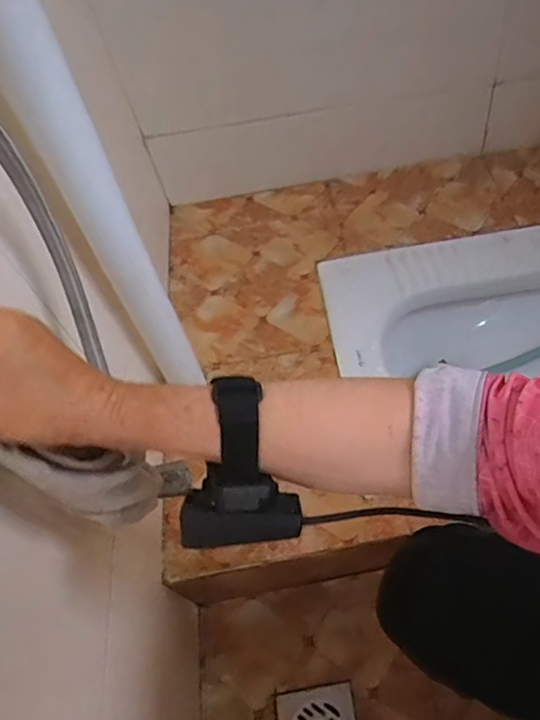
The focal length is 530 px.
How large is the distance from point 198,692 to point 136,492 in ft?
1.517

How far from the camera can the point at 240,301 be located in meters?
0.888

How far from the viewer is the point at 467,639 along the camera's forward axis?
1.469ft

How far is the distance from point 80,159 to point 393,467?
0.381 meters

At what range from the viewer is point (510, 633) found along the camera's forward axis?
1.419 ft

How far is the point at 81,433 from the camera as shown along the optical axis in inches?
11.27

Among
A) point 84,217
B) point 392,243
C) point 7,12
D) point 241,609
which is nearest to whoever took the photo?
point 7,12

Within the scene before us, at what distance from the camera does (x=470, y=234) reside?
2.896ft

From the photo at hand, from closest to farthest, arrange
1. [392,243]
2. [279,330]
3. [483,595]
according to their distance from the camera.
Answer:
[483,595]
[279,330]
[392,243]

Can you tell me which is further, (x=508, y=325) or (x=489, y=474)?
(x=508, y=325)

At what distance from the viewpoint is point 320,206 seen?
99.4 cm

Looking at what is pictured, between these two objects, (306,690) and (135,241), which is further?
(306,690)

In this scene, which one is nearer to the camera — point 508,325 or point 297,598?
point 297,598

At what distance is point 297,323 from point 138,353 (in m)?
0.258

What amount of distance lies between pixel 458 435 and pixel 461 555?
23.5cm

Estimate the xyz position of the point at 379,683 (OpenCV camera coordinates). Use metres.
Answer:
(0.143, 0.426, 0.647)

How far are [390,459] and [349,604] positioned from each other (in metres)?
0.503

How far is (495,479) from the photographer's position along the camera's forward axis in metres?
0.262

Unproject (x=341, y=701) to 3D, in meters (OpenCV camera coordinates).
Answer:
(0.093, 0.444, 0.645)

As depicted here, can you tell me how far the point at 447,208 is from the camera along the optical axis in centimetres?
93.5

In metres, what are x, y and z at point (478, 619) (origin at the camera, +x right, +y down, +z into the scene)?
(0.191, 0.238, 0.444)

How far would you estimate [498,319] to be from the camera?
2.797 feet

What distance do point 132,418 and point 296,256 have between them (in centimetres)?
68.4
